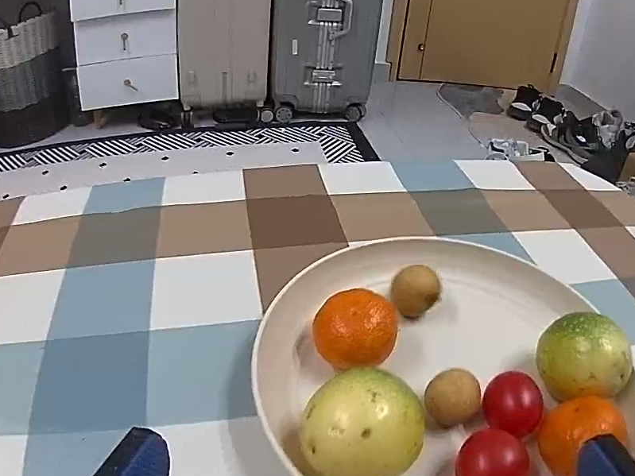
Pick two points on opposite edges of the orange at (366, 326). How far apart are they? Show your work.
Physical size ≈ 4.7 cm
Endpoints: (312, 332), (398, 323)
Apparent size = √((398 - 312)² + (332 - 323)²) = 86 px
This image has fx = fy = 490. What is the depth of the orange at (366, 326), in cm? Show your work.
Distance = focal length × physical size / apparent size = 490 × 4.7 / 86 = 26.8 cm
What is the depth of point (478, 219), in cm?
43.6
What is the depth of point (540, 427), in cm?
24.5
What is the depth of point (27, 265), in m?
0.317
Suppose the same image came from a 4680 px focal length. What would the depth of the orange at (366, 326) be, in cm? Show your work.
Distance = focal length × physical size / apparent size = 4680 × 4.7 / 86 = 255.8 cm
